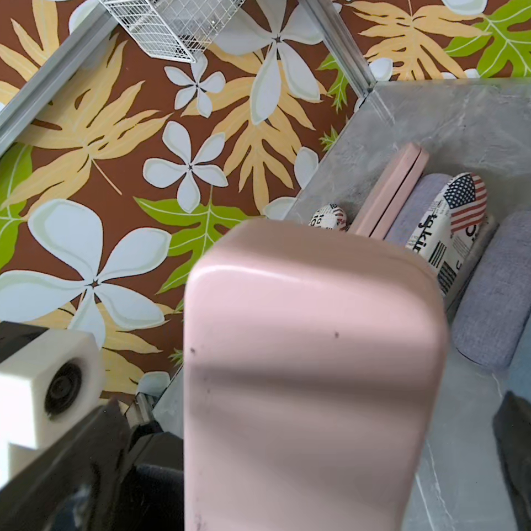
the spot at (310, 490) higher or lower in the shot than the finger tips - Lower
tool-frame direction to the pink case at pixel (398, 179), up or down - Down
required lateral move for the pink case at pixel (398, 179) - Right
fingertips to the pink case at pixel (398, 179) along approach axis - 362mm
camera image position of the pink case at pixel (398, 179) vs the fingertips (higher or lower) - Higher
